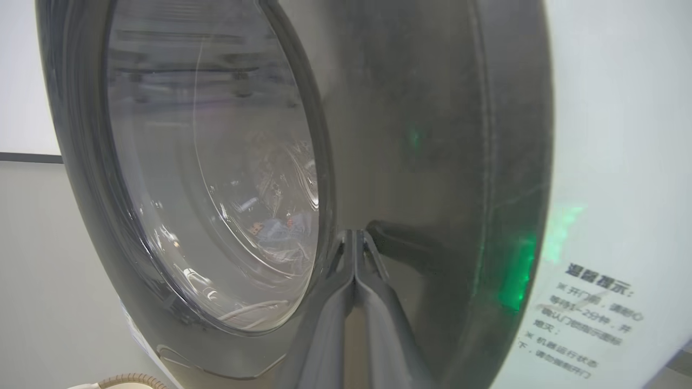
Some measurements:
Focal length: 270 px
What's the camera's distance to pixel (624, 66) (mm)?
It's roughly 66 mm from the lens.
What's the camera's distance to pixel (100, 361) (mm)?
It's roughly 481 mm from the lens.
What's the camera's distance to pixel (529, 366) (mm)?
It's roughly 93 mm from the lens.
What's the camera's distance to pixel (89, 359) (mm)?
It's roughly 482 mm from the lens.
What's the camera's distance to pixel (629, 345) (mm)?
It's roughly 78 mm from the lens.
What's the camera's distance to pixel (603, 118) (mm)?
It's roughly 70 mm from the lens.
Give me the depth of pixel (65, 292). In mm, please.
It's about 593 mm away.
